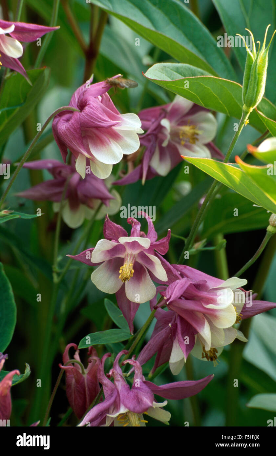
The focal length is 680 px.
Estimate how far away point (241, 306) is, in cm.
30.0
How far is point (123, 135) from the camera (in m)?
0.307
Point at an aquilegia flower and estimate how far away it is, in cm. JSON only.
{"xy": [135, 396], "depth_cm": 28.1}
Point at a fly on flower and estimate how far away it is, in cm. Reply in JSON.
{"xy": [121, 83], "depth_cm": 31.7}
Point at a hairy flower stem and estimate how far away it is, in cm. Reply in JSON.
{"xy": [211, 191], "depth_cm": 29.6}
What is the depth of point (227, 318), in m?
0.286
